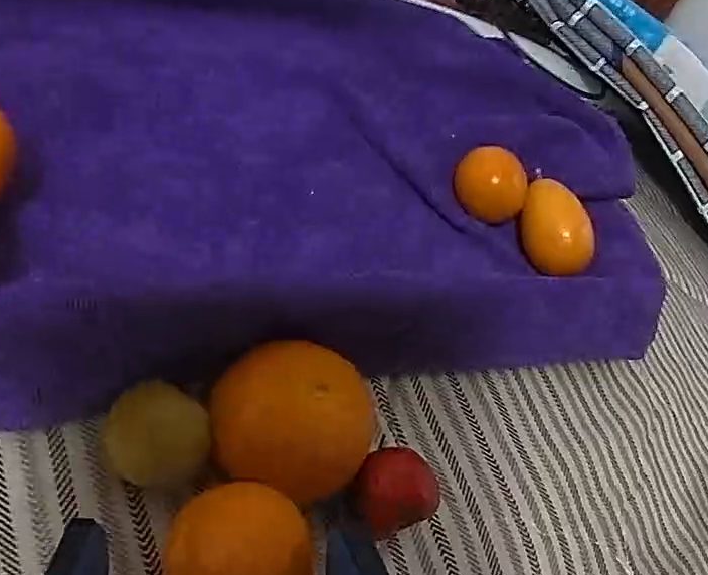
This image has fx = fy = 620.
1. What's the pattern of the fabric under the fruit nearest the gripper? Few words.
striped, light and dark
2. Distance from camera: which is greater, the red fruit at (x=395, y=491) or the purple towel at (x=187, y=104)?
The purple towel
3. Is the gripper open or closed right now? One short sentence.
The gripper is open, with its two dark tips spread apart.
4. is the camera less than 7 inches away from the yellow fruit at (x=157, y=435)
Yes
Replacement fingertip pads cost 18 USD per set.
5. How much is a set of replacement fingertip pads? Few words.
18 USD
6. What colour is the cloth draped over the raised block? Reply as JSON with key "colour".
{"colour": "purple"}
